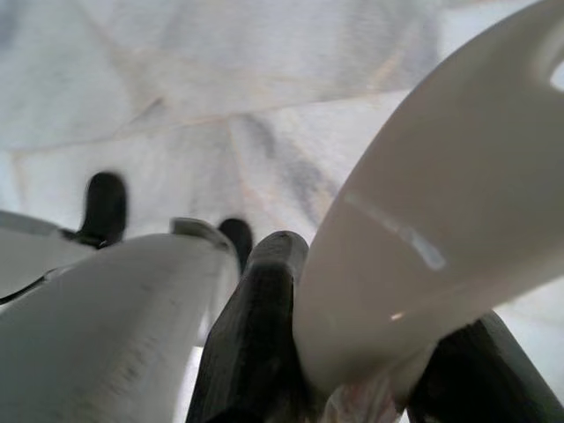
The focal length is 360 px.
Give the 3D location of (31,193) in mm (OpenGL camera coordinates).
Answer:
(-442, 24, -628)

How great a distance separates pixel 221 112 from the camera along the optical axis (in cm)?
61.5

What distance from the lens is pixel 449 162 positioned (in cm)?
6.6

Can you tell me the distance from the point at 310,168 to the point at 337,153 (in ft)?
0.181

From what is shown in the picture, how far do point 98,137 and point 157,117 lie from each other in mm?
109

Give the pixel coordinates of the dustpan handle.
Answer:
[441,219]

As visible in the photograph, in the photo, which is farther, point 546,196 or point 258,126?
point 258,126

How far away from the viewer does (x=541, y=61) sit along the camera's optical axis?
61 mm

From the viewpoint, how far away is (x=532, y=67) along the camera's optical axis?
6.1 cm

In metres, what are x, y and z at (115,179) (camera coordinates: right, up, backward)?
(-0.290, 0.048, -0.618)

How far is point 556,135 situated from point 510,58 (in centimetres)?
1.6

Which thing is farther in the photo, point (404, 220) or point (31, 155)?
point (31, 155)

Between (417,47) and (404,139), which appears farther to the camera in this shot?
(417,47)

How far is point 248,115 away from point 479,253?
581 millimetres

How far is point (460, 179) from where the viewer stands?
66mm

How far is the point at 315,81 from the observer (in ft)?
2.018

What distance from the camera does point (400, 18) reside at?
0.609 meters

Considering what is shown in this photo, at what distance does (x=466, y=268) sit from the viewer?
0.070 meters
